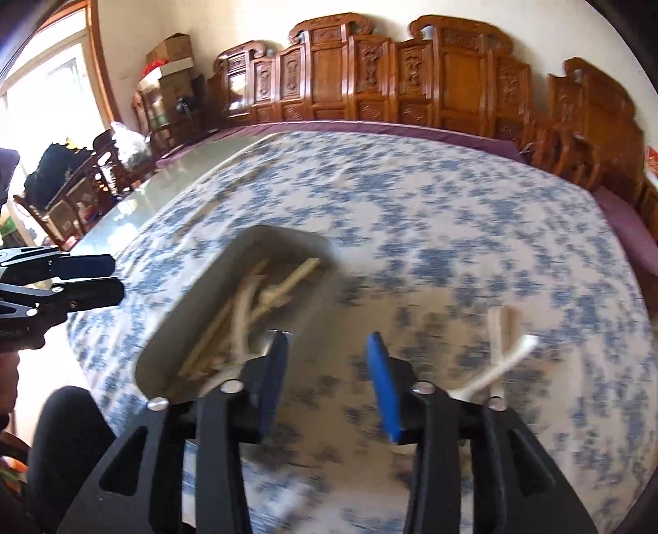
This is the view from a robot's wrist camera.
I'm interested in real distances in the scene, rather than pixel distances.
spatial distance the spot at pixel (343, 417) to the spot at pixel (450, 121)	1273 mm
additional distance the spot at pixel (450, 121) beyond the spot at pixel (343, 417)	756 mm
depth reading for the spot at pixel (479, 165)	439 mm
